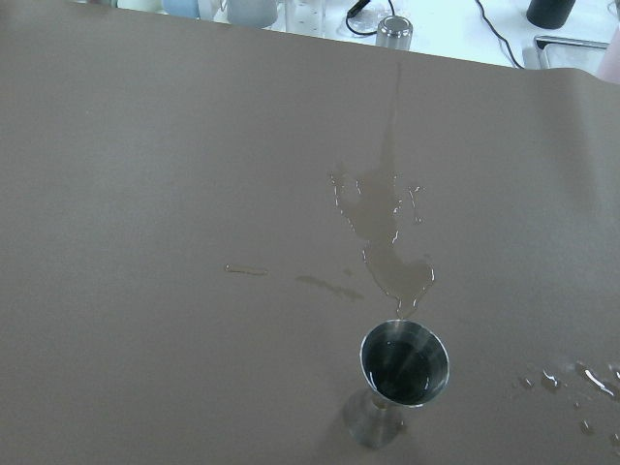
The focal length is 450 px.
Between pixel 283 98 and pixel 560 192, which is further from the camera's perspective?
pixel 283 98

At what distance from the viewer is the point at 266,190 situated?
45.2 cm

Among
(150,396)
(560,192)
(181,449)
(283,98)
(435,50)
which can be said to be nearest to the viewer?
(181,449)

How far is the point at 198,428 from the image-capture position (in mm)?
323

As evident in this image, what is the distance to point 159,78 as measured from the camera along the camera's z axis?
54.8 cm

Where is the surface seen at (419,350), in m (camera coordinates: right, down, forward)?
(0.061, 0.064, 0.252)

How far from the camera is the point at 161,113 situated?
51.3cm

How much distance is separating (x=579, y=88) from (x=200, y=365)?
53.5 cm

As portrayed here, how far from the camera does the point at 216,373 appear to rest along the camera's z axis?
1.137ft

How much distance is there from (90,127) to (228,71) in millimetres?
175

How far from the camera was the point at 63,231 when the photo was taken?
0.419 metres

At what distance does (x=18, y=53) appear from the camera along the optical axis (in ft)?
1.875

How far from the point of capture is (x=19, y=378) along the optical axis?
341mm

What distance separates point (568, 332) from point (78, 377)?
391 mm

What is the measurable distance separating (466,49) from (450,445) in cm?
66.6

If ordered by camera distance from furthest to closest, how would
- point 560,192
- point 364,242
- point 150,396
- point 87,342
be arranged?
1. point 560,192
2. point 364,242
3. point 87,342
4. point 150,396

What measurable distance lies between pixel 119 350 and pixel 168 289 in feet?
0.202

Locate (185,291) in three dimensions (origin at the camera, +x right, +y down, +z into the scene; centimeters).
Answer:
(-10.7, 4.8, 38.6)

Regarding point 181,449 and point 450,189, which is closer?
point 181,449

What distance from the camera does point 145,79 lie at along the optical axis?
0.546 metres

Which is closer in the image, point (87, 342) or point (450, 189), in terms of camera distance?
point (87, 342)

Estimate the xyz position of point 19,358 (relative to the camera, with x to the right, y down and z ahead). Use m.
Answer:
(-0.227, 0.097, 0.350)

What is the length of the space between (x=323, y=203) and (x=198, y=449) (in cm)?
24.0
